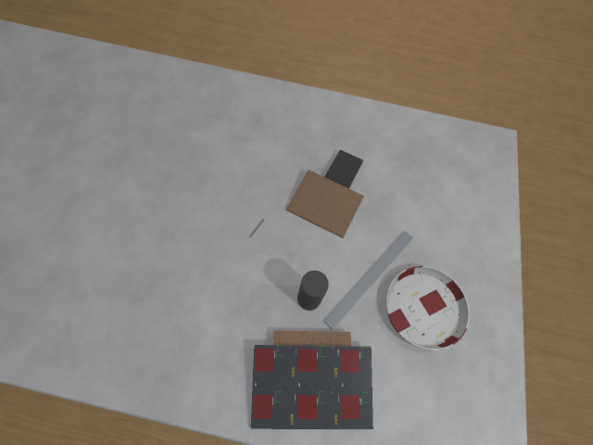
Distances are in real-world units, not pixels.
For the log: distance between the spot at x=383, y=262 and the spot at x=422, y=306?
0.089 metres.
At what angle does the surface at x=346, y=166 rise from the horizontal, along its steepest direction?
0°.
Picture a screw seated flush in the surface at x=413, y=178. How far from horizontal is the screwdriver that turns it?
90°.
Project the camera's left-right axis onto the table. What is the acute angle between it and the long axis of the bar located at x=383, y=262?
47°.
